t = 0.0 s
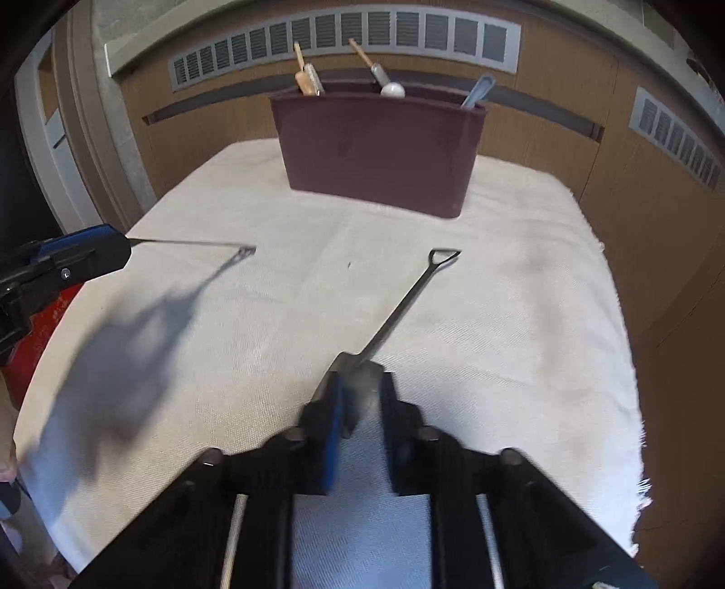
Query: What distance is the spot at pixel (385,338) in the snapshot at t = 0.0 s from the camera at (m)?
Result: 0.158 m
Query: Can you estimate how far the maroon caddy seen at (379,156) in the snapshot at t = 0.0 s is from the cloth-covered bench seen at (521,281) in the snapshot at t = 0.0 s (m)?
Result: 0.150 m
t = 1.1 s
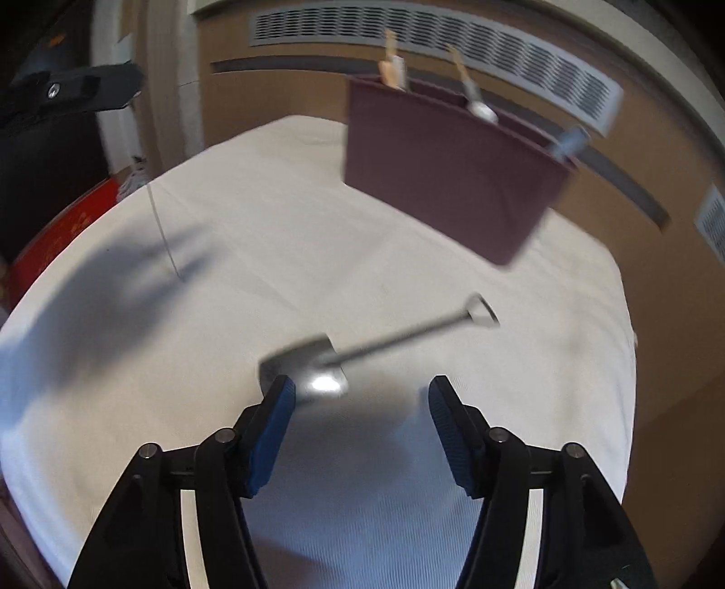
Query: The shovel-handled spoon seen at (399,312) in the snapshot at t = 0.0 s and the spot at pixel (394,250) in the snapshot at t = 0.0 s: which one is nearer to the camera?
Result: The shovel-handled spoon seen at (399,312) in the snapshot at t = 0.0 s
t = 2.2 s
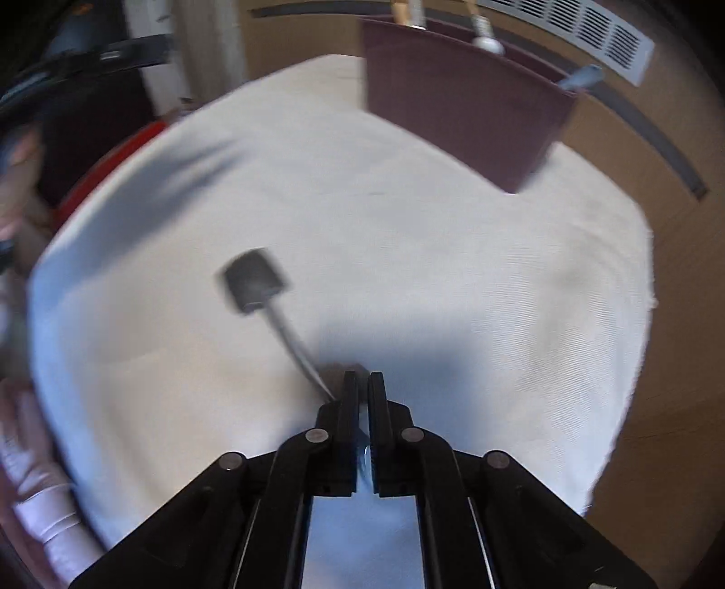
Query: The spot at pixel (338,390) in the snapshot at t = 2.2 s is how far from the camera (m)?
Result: 0.127 m
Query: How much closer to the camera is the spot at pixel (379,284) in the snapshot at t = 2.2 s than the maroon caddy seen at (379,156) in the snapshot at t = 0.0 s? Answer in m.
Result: 0.056 m
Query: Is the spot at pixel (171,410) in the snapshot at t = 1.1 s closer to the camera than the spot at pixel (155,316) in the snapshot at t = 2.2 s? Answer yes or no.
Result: Yes
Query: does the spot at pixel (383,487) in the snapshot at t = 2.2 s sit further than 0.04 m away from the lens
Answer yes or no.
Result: Yes
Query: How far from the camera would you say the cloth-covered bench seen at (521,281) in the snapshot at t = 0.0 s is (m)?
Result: 0.182 m
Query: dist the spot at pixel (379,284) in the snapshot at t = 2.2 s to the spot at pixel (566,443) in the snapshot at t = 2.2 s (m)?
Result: 0.140 m
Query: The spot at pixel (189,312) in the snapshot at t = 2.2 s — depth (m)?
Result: 0.141 m
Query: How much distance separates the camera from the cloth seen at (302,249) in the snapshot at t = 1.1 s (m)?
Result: 0.186 m
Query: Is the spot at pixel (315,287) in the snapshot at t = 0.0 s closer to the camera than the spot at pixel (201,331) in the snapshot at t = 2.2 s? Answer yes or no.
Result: No
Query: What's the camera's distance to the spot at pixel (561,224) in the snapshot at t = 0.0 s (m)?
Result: 0.224 m
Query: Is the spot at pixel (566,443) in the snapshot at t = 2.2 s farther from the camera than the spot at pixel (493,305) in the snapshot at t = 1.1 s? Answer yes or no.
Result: No
